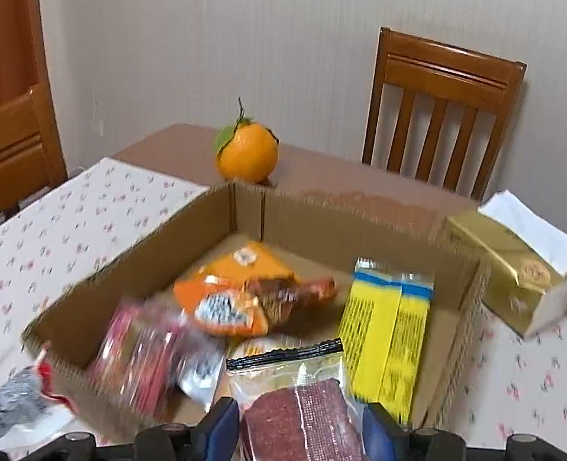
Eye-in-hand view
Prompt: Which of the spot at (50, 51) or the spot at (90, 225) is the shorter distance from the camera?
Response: spot at (90, 225)

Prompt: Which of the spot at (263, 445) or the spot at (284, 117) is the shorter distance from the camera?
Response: spot at (263, 445)

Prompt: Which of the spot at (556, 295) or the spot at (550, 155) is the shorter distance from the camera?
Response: spot at (556, 295)

